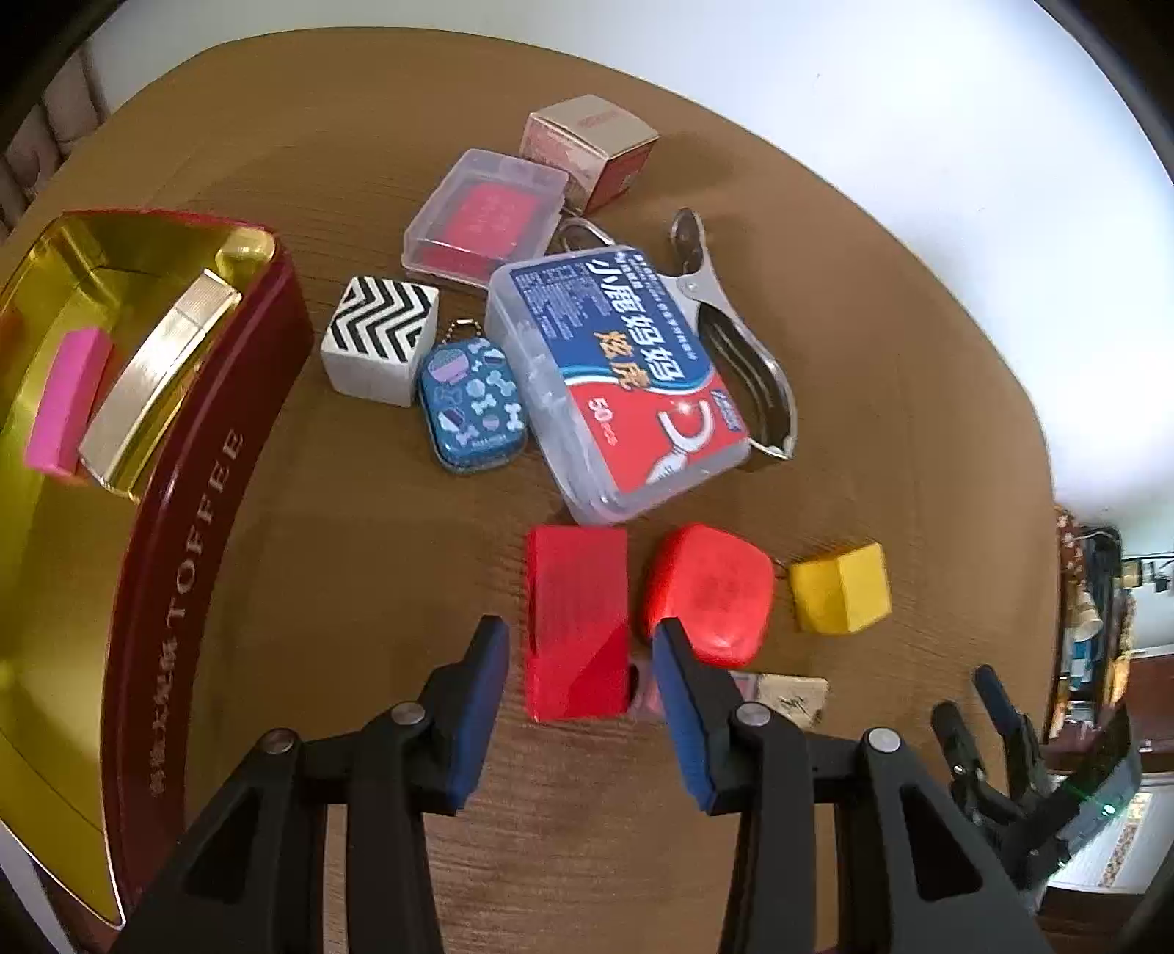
Need depth of the red rectangular block near (577, 624) from the camera. I need it in mm. Digits only.
=> 136
Point to the toffee tin, then give the depth in mm.
=> (221, 470), 102 mm
Where in the image can you see the rounded red case?
=> (712, 595)
Give the pixel coordinates of the metal clip.
=> (734, 346)
